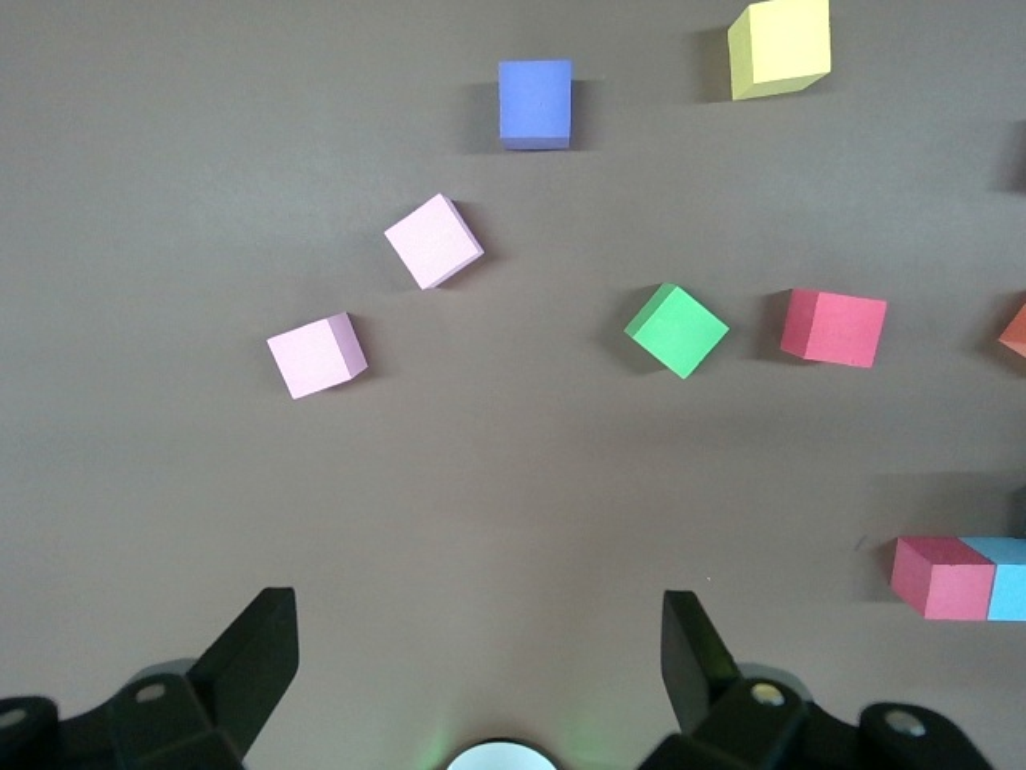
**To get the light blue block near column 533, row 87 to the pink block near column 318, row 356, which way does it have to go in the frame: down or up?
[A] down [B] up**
A

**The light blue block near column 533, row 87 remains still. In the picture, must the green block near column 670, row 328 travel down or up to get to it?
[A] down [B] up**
B

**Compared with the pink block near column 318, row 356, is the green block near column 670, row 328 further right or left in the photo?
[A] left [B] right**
B

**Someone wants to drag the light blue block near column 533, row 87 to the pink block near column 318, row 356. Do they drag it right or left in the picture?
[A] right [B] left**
B

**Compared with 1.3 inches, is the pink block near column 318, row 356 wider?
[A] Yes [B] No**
A

